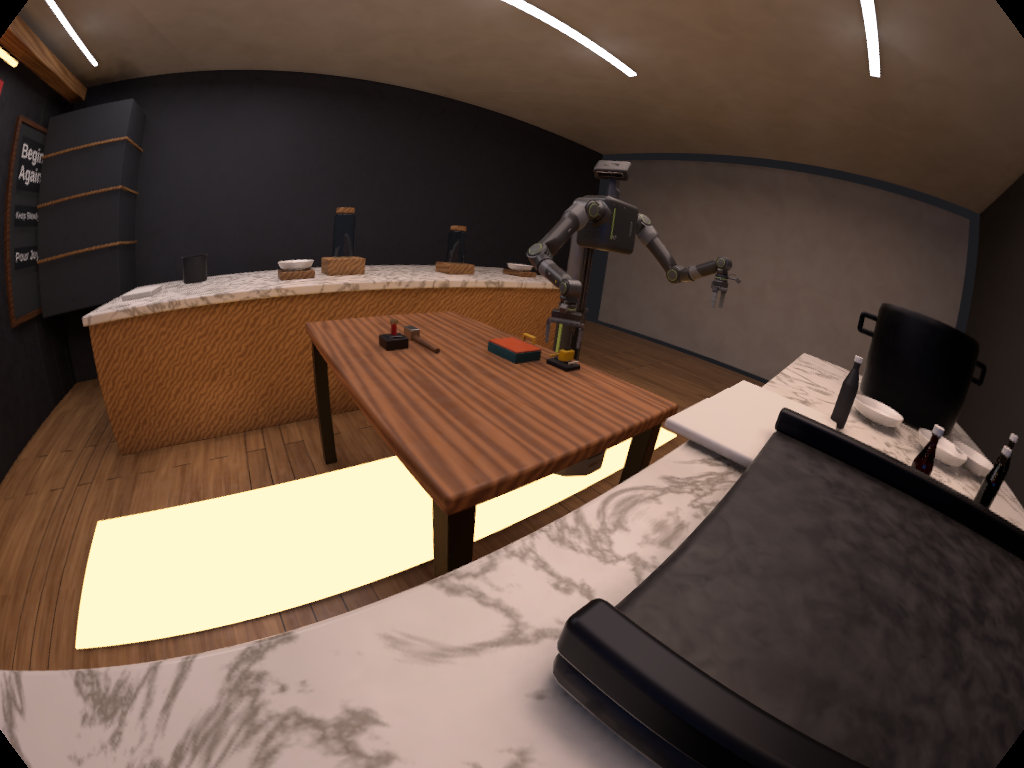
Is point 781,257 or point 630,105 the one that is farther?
point 781,257

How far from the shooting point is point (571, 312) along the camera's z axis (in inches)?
52.26

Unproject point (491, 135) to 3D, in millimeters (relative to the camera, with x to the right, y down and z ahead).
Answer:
(-283, -3430, 4347)

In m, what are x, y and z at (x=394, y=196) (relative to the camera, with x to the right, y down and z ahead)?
(-1.407, -2.246, 3.921)

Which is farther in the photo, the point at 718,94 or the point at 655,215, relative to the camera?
the point at 655,215

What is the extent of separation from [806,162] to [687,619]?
564.2cm

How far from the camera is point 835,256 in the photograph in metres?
3.598

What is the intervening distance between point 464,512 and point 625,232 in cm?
157.0

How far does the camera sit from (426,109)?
3.660 m

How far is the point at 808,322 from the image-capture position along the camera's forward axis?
13.542 feet

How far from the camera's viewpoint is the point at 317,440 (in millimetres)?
2129

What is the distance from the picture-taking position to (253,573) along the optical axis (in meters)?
1.106

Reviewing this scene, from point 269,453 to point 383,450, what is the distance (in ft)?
2.402

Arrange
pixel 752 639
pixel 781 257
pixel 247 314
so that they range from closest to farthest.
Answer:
pixel 752 639 → pixel 247 314 → pixel 781 257

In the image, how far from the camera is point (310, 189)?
3267mm

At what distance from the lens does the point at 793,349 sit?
4.379 m

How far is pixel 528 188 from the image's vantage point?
5.069 m

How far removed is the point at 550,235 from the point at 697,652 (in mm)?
1534

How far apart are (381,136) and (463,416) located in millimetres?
4162

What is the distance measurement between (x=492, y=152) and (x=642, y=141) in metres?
2.289

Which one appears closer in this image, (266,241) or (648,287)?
(266,241)

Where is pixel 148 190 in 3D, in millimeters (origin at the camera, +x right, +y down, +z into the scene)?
(-3637, -1936, 2066)

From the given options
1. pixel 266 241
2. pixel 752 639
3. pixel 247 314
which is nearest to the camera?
pixel 752 639
